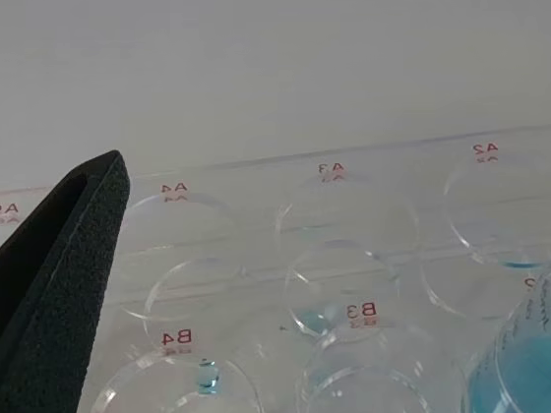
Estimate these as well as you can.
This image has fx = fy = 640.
For this image, is the point at (420,48) less than 20 in away from the camera? yes
The point at (464,130) and the point at (284,294): which one is nearer to the camera? Answer in a sentence. In the comparison between the point at (464,130) and the point at (284,294), the closer to the camera is the point at (284,294).
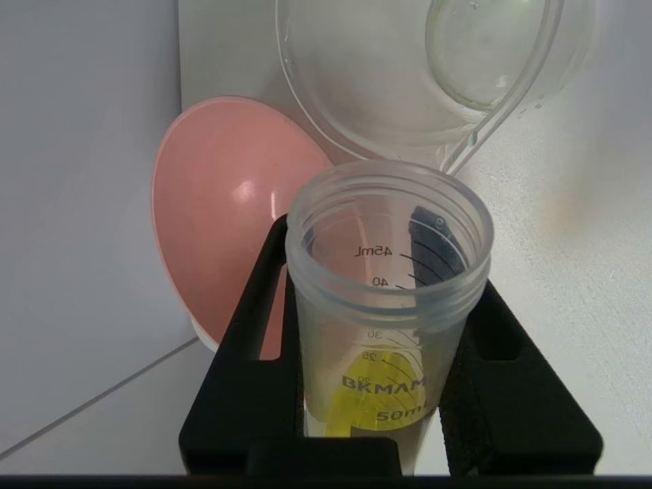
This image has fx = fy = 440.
For this image, is the point at (437,366) less than 6.8 in away from the camera? yes
The point at (496,184) and the point at (157,31): which one is nearer to the camera? Answer in a sentence. In the comparison between the point at (496,184) and the point at (157,31), the closer to the camera is the point at (496,184).
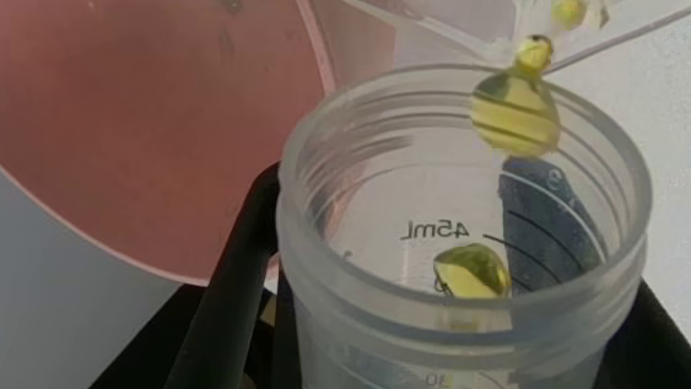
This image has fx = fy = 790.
For this image, is the pink bowl at pixel (85,20) less than 20 in away from the camera? yes
The point at (462,109) and the point at (276,101): which one is nearer to the camera? Answer in a sentence. In the comparison between the point at (462,109) and the point at (276,101), the closer to the camera is the point at (462,109).
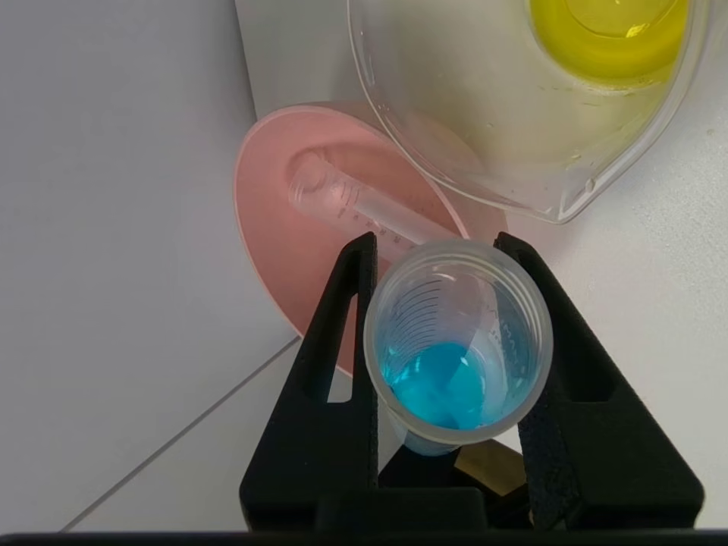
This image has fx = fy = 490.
For this image, is the pink bowl at pixel (274,228) less than 25 in away from the camera? yes
The point at (562,331) and the point at (602,339): which one is nearer to the camera? Answer in a sentence. In the comparison between the point at (562,331) and the point at (602,339), the closer to the camera is the point at (562,331).
